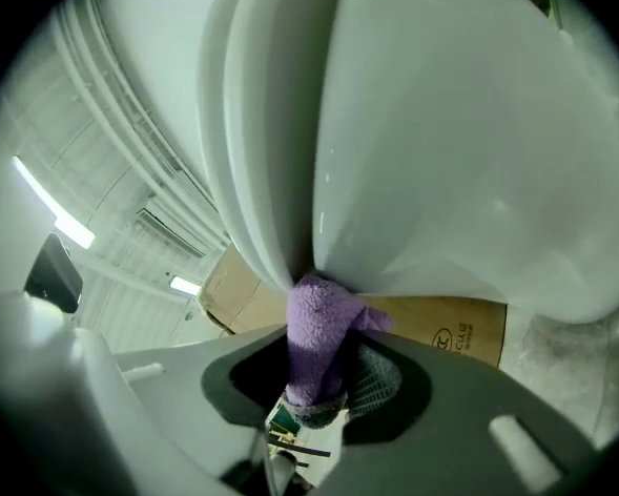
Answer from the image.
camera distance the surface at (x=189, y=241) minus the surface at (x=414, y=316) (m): 1.91
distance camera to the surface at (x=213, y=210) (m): 2.32
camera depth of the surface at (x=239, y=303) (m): 0.29
